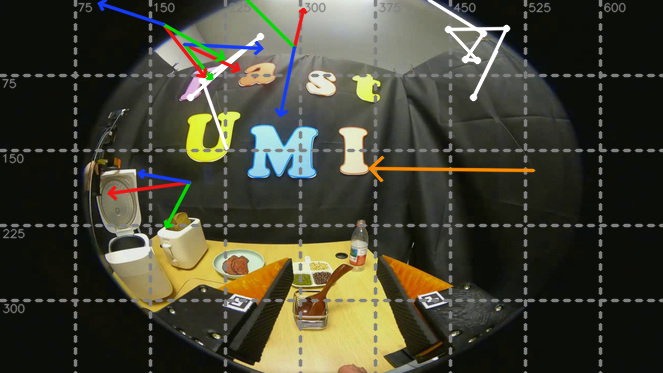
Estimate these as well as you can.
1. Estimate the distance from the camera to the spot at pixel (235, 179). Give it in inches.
30.2 in or so.
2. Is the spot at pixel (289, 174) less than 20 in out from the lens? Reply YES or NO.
NO
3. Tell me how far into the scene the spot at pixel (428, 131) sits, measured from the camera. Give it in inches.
Somewhere near 32.4 in.
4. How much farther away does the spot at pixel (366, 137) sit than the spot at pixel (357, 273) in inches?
15.9 in, approximately.
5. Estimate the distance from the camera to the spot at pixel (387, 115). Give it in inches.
Approximately 36.7 in.
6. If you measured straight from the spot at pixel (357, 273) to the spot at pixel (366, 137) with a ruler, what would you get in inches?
About 31.2 in.
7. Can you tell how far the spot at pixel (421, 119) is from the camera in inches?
I'd estimate 34.0 in.
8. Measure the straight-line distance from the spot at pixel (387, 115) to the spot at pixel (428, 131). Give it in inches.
The distance is about 10.9 in.
